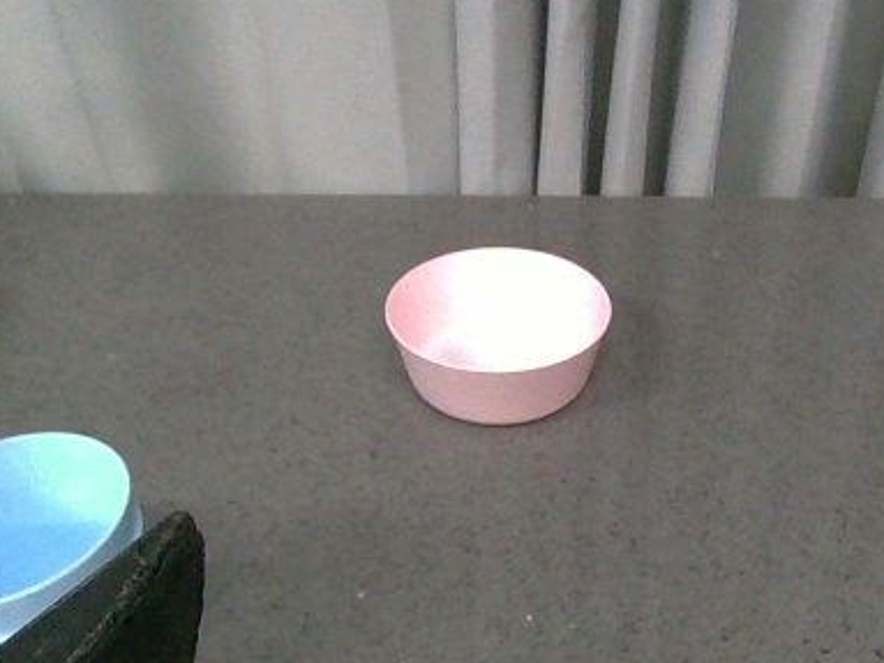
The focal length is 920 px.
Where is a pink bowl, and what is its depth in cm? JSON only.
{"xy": [495, 326], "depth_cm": 54.1}
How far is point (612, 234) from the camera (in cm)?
66.0
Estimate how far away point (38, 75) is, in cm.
67.5
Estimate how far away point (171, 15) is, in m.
0.655
